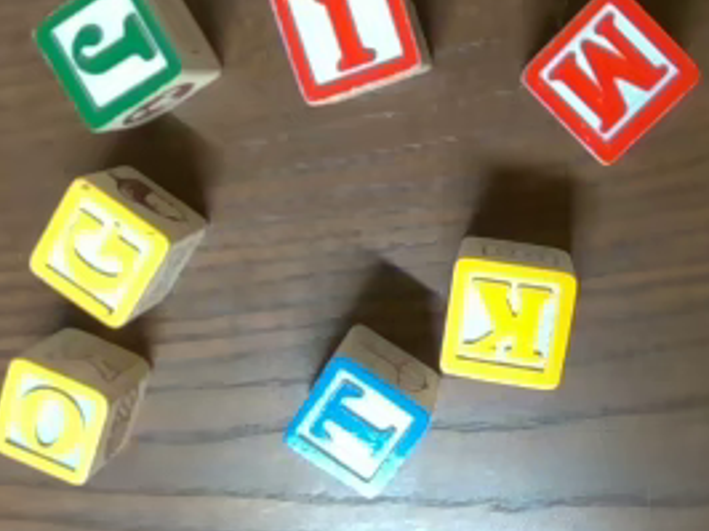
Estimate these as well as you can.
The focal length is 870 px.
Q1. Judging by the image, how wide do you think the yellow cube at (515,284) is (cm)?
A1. Maybe 3.0 cm.

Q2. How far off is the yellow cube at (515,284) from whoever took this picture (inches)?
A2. Roughly 8.3 in.

